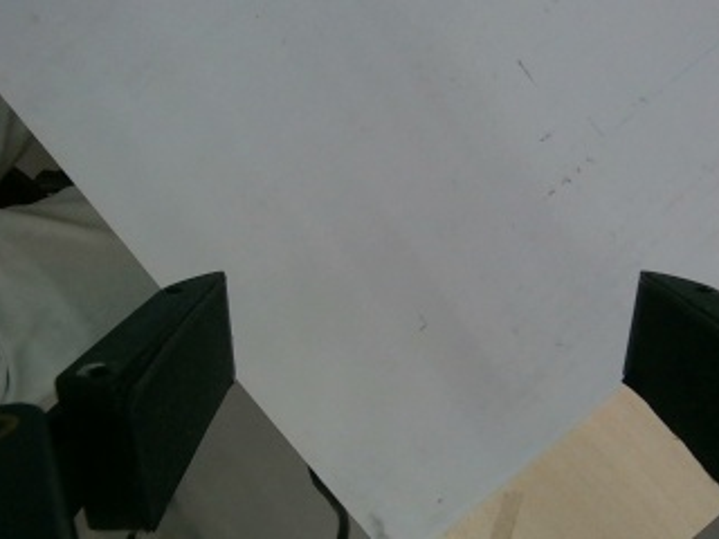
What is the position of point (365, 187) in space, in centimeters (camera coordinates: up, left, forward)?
(4.5, -0.4, 26.8)

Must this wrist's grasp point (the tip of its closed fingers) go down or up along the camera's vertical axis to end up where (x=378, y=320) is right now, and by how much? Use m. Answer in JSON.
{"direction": "down", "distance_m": 0.021}

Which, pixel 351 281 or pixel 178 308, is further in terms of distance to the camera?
pixel 351 281

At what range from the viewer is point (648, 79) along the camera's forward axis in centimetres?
26.6

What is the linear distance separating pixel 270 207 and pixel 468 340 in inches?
5.16

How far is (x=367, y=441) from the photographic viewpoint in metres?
0.27

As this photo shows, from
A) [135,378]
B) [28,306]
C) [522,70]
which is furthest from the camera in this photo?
[28,306]

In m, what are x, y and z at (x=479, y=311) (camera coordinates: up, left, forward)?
(-0.023, -0.067, 0.269)

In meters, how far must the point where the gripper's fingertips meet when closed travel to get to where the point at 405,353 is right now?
0.16

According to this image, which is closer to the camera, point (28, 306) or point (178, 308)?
point (178, 308)

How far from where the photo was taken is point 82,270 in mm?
388

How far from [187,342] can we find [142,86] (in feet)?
0.77

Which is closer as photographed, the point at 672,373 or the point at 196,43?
the point at 672,373

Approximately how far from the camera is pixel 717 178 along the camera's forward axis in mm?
267

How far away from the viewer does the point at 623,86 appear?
0.875ft

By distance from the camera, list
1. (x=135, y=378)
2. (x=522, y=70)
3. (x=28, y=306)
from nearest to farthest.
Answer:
(x=135, y=378) < (x=522, y=70) < (x=28, y=306)

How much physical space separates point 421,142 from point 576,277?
11.5 cm

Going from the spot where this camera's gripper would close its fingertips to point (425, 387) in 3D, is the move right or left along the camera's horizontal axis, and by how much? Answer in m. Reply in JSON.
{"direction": "right", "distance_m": 0.023}

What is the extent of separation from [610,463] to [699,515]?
64mm

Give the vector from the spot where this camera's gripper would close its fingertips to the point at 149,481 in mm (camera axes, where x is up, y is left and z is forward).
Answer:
(-24, 44, -42)

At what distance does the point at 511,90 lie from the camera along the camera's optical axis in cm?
26.7

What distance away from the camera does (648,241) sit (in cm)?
26.8

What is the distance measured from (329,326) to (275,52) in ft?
0.50

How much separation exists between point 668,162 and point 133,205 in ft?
0.98

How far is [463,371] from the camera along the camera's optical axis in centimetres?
27.0

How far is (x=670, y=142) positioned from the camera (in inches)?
10.51

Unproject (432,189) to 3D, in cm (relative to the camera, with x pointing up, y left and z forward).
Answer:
(4.4, -4.1, 26.8)
